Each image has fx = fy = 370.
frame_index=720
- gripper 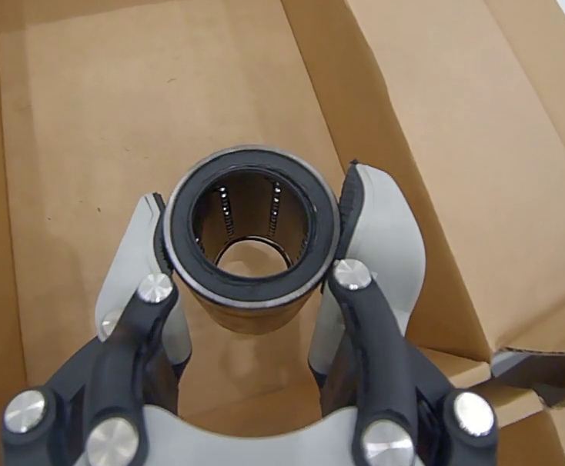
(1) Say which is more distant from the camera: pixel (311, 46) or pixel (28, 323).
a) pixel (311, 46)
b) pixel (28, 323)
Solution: a
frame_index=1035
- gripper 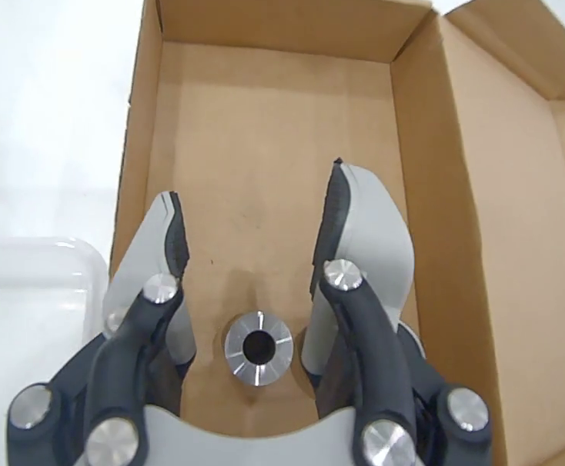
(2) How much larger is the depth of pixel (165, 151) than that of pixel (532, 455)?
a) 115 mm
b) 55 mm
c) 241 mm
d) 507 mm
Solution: b
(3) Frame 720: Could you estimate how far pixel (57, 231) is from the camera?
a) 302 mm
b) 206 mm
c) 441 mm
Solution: b
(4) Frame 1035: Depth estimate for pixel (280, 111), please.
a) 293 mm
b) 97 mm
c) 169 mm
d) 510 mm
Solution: a
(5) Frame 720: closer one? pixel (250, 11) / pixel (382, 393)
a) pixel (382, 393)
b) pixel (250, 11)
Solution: a
